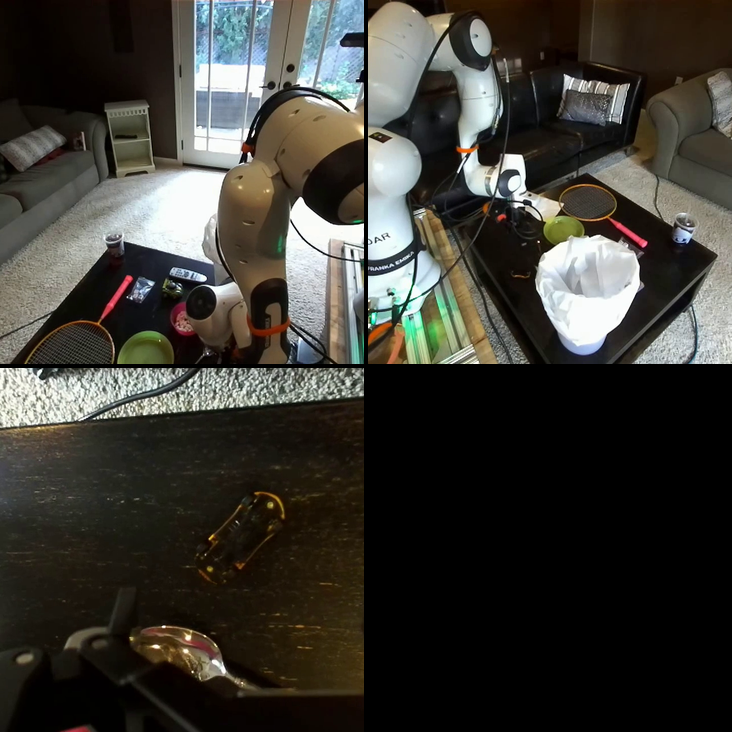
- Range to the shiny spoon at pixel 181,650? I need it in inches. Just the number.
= 12.0
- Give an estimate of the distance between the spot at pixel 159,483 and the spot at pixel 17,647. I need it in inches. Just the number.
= 7.6
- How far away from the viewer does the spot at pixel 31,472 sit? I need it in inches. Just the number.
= 13.1
